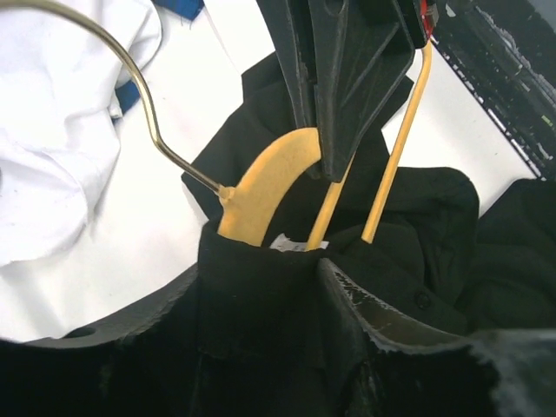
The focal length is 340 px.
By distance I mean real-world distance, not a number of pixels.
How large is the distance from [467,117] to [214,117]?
27.7 centimetres

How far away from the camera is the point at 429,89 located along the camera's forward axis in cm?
37.0

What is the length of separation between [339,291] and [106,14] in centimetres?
40.9

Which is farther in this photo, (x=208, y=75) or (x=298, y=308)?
(x=208, y=75)

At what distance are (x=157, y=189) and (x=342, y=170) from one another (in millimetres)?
256

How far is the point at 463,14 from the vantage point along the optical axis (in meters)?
0.381

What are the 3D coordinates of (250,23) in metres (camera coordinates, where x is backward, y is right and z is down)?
(-0.402, -0.038, -0.226)

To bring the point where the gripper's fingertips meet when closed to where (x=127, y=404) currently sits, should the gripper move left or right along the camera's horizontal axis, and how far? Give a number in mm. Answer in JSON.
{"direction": "left", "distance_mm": 24}

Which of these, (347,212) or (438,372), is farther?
(347,212)

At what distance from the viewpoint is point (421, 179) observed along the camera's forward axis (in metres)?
0.296

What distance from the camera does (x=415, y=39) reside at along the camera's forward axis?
17.1 centimetres

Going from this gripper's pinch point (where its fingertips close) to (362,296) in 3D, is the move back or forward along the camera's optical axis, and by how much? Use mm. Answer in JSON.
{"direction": "back", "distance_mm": 48}

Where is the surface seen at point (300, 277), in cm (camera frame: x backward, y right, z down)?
(-14.2, 0.7, 2.8)

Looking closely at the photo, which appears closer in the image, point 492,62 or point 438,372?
point 438,372

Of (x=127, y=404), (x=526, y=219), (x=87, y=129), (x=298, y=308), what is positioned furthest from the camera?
(x=87, y=129)

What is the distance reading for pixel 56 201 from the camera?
356 millimetres

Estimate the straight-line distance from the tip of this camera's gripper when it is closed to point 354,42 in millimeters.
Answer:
112

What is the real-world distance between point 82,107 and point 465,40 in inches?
16.74

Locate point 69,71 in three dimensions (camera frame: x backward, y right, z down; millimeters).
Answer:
(-347, -222, -145)

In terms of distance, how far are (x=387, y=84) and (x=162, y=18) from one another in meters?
0.361

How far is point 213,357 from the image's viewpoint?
0.130 meters

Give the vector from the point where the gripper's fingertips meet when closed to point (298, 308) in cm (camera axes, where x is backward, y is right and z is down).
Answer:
(-0.1, 1.5, 1.8)

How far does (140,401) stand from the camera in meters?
0.076

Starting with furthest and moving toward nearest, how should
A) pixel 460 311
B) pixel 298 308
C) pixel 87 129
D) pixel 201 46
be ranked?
1. pixel 201 46
2. pixel 87 129
3. pixel 460 311
4. pixel 298 308

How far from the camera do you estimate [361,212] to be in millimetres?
289

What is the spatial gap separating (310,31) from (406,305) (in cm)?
18.0

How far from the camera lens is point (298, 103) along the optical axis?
164 millimetres
